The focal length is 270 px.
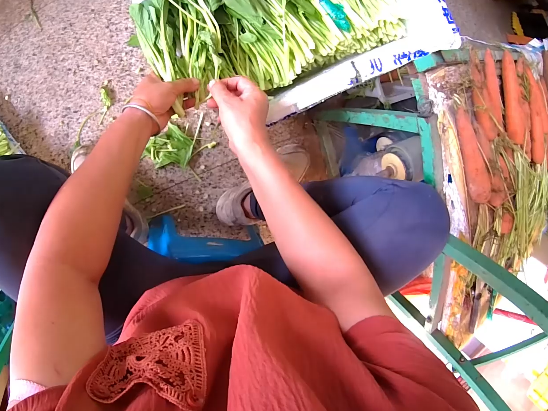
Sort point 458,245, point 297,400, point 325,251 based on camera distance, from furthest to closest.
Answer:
point 458,245 > point 325,251 > point 297,400

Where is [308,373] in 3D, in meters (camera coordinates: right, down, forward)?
(0.030, 0.124, 0.176)

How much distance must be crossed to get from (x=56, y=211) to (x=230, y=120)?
0.740ft

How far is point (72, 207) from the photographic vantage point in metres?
0.194

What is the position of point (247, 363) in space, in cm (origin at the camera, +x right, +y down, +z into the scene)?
(-1.4, 9.8, 15.0)

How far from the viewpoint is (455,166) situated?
0.352 meters

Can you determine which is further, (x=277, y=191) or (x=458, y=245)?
(x=458, y=245)

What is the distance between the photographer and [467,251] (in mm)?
345

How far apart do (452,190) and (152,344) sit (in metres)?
0.463

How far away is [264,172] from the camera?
1.054 ft

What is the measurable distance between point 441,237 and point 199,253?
414 millimetres

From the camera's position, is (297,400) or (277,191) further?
(277,191)

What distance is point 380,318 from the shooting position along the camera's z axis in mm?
222

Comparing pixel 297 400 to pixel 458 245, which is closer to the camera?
pixel 297 400

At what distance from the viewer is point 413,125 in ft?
1.212

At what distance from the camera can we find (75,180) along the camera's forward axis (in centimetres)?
21.2

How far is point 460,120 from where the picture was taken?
326 mm

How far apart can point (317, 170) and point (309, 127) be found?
0.120m

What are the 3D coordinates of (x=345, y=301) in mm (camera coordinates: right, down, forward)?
(79, 100, 272)

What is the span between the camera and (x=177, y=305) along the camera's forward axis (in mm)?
230

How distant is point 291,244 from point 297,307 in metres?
0.096

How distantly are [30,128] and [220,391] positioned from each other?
68.1 centimetres

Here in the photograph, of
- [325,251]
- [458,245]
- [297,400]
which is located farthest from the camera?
[458,245]
